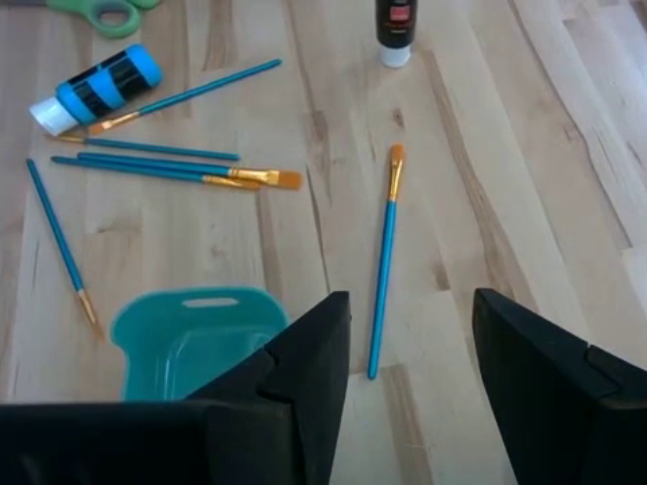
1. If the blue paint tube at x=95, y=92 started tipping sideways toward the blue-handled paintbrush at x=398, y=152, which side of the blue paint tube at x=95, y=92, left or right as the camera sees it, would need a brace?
right
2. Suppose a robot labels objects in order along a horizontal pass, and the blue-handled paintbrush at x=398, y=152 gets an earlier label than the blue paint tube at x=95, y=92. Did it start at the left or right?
right
